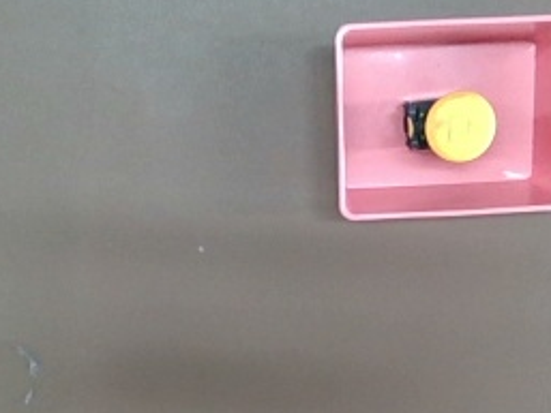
Q: If this photo were placed immediately to the right of another photo, would the pink box located at (522, 60) be closer to the join than to this photo's outer edge?
A: no
Q: Would you be wrong to say the yellow button located at (459, 125) is in neither the centre nor the left of the picture?
A: no
